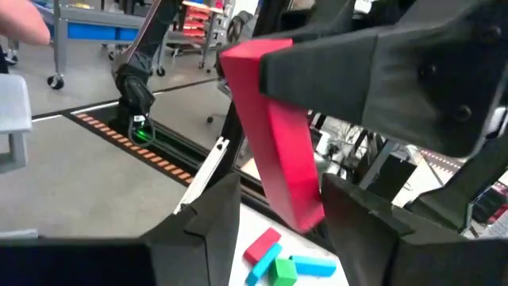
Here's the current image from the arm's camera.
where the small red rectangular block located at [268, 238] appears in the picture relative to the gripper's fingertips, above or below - below
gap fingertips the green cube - 0.294 meters
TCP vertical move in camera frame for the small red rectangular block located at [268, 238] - down
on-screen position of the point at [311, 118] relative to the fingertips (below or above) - above
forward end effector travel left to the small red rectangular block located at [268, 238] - 0.236 meters
